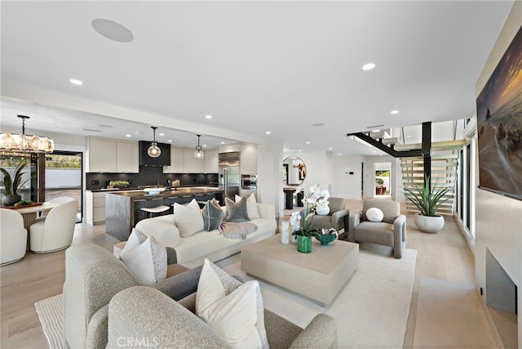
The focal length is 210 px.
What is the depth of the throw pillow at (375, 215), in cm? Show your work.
Opposite edges: (365, 214), (383, 214)
Actual size ≈ 34.8 cm
Size in the image = 383 − 365 = 18 px
Depth = focal length × actual size / size in the image = 210 × 34.8 / 18 = 406.0 cm
